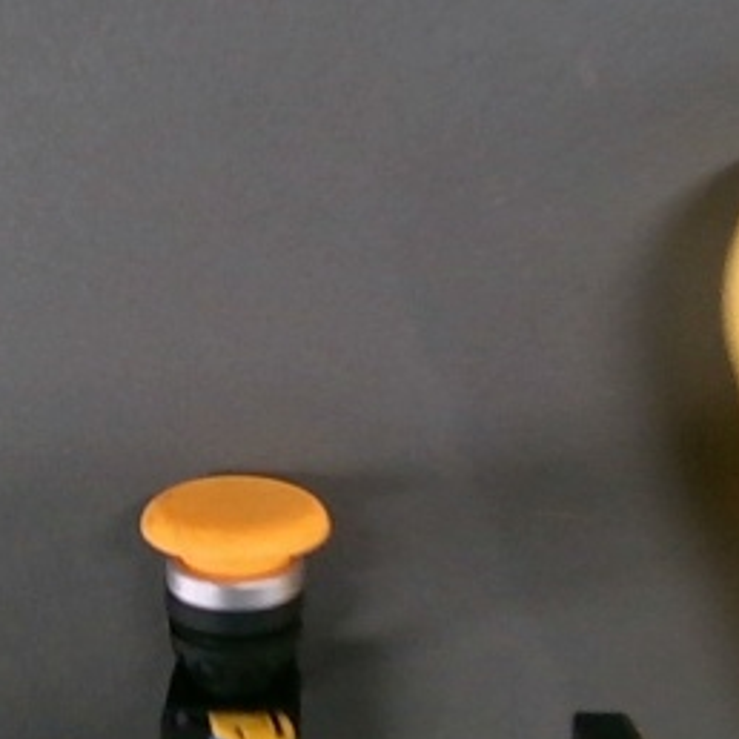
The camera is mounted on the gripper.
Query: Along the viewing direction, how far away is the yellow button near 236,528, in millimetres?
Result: Roughly 225 millimetres
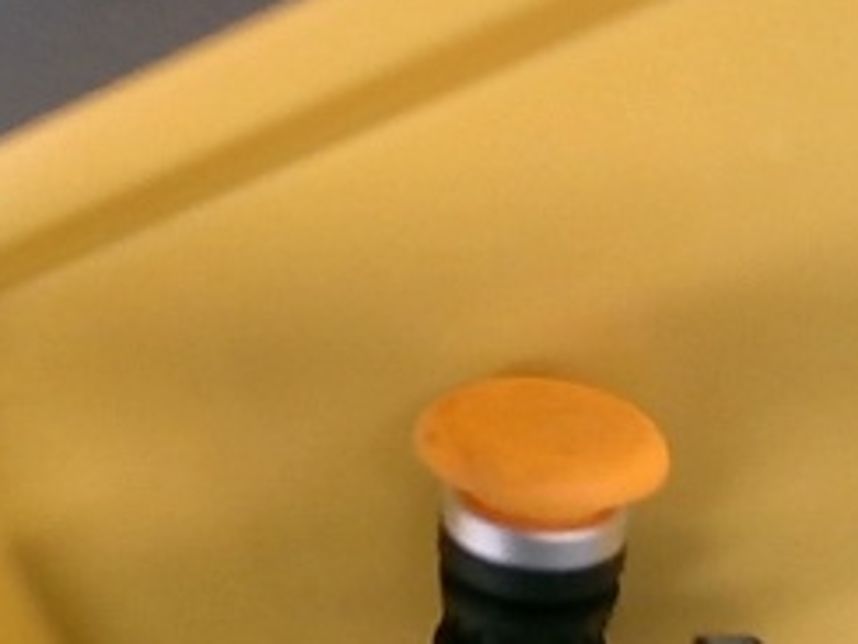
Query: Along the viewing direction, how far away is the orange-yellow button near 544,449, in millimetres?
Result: Roughly 207 millimetres
